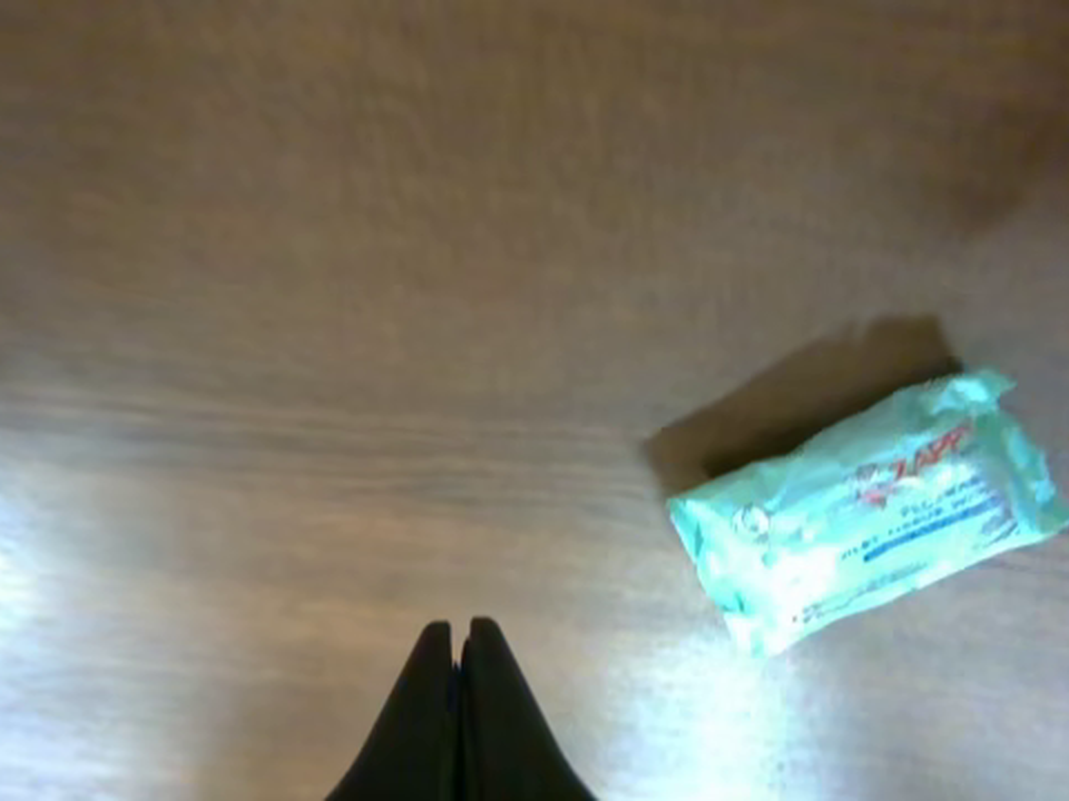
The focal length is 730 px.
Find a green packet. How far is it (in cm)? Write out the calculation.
Location: (914, 490)
Edge pixels: (705, 584), (1028, 439)
Size in pixels = √((1028 − 705)² + (584 − 439)²) = 354 px
Actual size ≈ 12.0 cm
Depth = focal length × actual size / size in pixels = 730 × 12.0 / 354 = 24.7 cm
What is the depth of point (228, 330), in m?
0.252
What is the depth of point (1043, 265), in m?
0.240
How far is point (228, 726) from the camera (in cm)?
32.7
